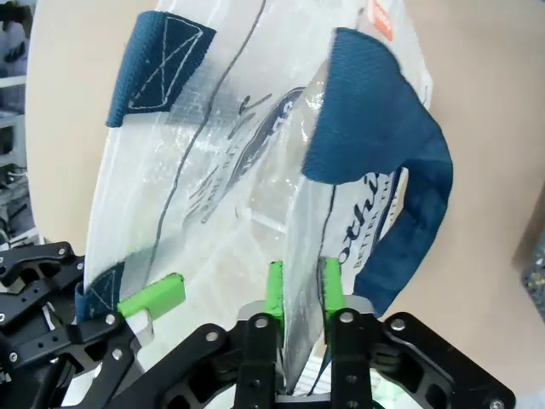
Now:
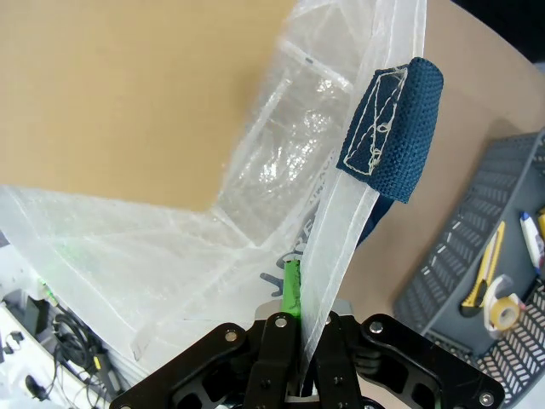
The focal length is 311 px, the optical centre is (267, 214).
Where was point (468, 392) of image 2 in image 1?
on the gripper
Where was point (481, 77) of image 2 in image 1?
[502, 45]
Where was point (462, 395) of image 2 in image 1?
on the gripper
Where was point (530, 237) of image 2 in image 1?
out of view
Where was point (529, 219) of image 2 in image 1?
out of view
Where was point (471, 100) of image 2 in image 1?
[500, 74]
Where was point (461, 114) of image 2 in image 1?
[495, 94]
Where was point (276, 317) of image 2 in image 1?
on the gripper
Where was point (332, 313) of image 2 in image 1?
on the gripper
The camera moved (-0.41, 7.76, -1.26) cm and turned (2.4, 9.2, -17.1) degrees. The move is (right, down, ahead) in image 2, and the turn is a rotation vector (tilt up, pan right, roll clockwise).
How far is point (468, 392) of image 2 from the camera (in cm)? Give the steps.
In image 1: it moves with the camera, so can't triangulate
Estimated depth: about 6.1 cm
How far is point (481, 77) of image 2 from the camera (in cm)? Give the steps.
In image 1: (502, 45)
Lens distortion: too large to triangulate
Estimated depth: about 31.2 cm
